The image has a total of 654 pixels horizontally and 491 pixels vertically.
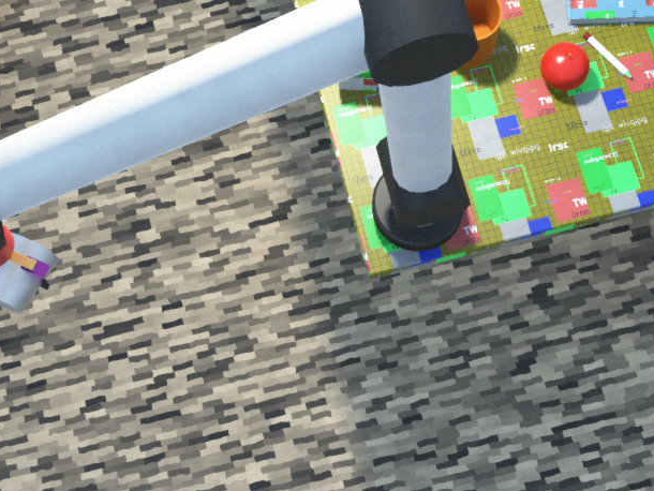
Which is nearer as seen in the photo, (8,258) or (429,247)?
(8,258)

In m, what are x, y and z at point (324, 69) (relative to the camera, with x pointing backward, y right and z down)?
(-0.988, -0.002, -0.153)

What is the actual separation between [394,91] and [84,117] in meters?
0.294

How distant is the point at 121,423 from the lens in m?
2.349

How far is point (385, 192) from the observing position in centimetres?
155.9

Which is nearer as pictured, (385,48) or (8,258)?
(385,48)

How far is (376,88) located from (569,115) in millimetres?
275

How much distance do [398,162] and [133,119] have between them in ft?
1.241

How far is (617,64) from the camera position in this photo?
5.338 feet

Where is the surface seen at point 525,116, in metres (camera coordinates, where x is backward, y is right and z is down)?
(-1.620, 0.281, -0.183)

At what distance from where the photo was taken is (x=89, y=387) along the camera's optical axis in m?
2.370

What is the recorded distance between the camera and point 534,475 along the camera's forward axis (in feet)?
7.547

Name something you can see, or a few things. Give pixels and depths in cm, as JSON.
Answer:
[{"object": "pen", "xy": [607, 55], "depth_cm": 163.1}, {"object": "cup", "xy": [13, 280], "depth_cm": 138.9}]

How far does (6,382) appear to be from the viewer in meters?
2.378

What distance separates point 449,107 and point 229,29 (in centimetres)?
147.4

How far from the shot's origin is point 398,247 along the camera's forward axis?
1.570 m

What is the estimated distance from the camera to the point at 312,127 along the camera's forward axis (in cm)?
250.8
